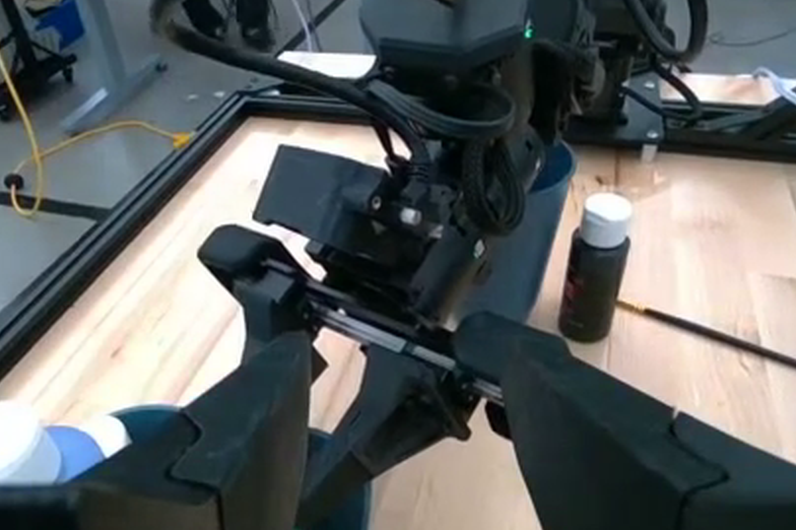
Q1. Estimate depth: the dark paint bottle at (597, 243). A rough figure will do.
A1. 37 centimeters

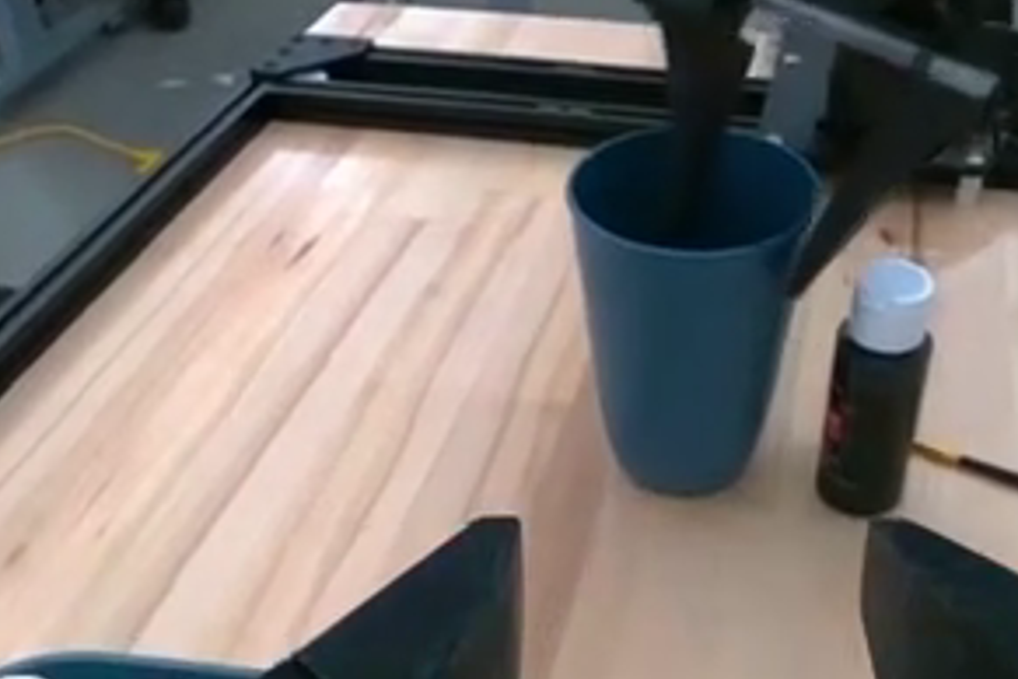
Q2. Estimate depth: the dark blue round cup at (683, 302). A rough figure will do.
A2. 36 centimeters

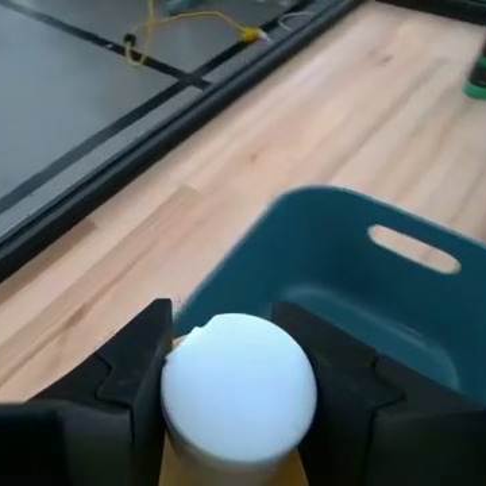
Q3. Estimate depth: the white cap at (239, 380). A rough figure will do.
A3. 7 centimeters

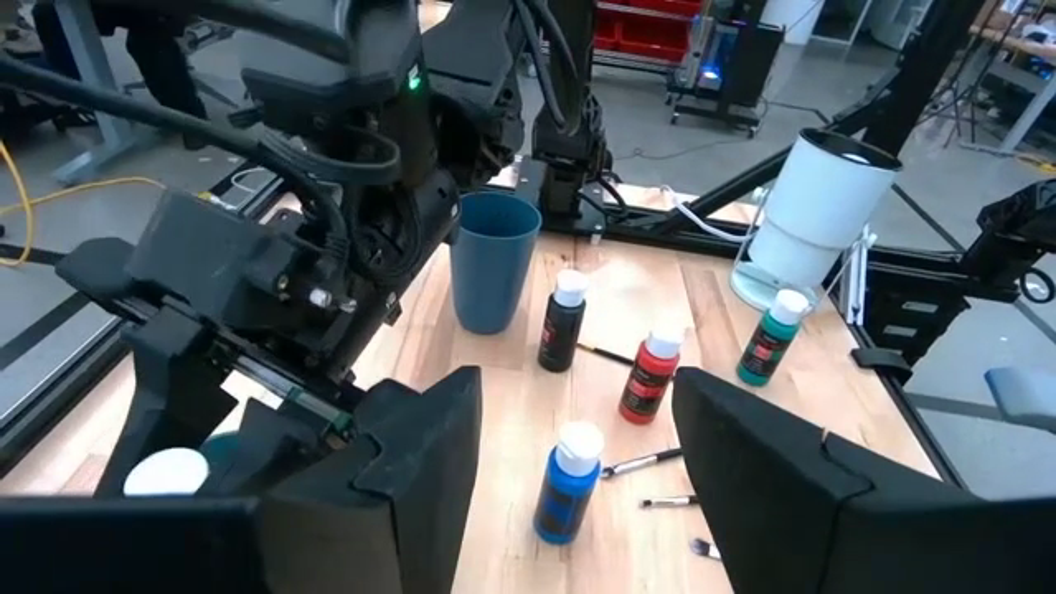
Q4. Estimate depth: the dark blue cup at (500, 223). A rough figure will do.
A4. 52 centimeters

